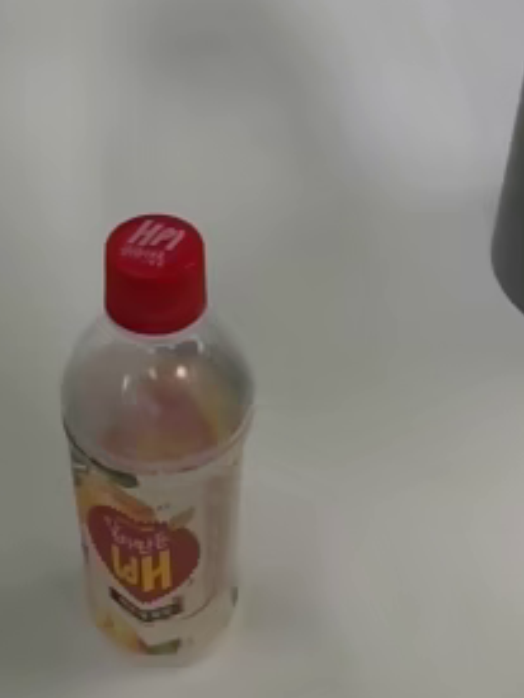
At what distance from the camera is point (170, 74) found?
2.505 ft

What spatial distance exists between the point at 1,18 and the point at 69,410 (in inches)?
22.60

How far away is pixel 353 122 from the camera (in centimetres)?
73.0

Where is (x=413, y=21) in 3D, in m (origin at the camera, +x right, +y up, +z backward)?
(0.112, 0.246, -0.827)

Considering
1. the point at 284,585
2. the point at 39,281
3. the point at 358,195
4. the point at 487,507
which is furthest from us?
the point at 358,195

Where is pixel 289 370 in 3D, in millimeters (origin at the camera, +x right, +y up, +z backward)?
(15, -13, -560)

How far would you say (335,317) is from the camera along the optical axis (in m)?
0.593

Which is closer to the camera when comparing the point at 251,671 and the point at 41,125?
the point at 251,671

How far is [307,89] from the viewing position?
756 millimetres

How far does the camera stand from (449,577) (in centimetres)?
47.1

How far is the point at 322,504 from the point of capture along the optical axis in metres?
0.496

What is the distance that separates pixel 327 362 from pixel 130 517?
240 millimetres

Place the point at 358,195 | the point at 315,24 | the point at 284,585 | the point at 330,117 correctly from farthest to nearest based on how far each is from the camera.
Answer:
the point at 315,24
the point at 330,117
the point at 358,195
the point at 284,585

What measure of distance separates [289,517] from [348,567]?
0.127 feet

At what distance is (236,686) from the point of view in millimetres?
422

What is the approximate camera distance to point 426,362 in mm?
571

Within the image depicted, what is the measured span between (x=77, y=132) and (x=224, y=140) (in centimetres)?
10.1

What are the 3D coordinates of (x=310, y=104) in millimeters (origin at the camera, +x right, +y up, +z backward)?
(31, 168, -743)

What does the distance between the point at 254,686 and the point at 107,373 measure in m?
0.181

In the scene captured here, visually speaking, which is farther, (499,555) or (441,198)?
(441,198)

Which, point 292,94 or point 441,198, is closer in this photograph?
point 441,198

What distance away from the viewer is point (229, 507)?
371mm

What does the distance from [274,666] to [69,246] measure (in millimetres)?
305
